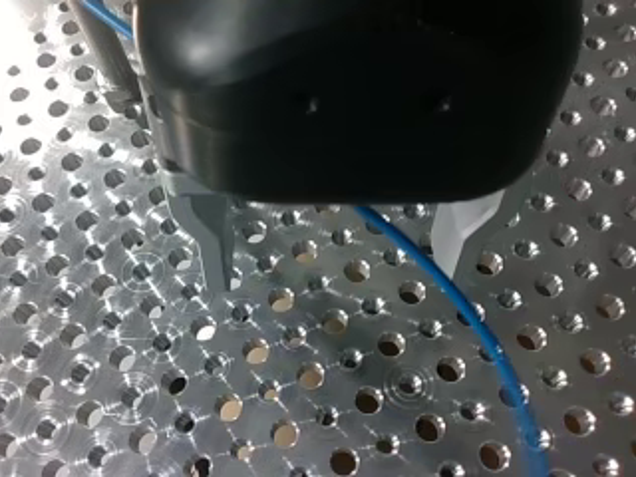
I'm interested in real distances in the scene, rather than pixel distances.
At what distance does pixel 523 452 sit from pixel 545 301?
0.164 feet

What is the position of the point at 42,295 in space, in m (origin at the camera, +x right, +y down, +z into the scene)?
(-0.099, 0.020, 0.212)

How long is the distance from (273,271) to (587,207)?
113 mm

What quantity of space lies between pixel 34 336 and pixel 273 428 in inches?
3.53

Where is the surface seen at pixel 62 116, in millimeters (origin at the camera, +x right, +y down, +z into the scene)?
(-106, -51, 248)

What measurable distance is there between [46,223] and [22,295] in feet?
0.096

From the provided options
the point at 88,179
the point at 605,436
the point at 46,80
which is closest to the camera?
the point at 605,436

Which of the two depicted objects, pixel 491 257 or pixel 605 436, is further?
pixel 491 257

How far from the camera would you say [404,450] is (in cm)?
18.5

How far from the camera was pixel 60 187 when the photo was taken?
0.232 m

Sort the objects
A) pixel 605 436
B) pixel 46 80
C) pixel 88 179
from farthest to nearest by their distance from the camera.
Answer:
pixel 46 80 > pixel 88 179 > pixel 605 436

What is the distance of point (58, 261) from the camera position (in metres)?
0.218

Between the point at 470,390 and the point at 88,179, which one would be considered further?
the point at 88,179

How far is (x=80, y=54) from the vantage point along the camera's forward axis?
262 millimetres

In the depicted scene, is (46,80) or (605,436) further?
(46,80)

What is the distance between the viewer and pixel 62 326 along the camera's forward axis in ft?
0.677

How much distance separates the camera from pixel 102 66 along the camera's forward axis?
23.6 centimetres

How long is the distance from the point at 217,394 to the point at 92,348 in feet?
0.155

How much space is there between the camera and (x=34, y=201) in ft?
0.754

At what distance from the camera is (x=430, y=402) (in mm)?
191

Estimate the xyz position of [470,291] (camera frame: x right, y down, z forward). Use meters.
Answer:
(0.051, 0.018, 0.207)

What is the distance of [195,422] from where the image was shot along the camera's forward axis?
19.1 centimetres

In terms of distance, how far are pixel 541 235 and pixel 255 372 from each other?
0.360 feet
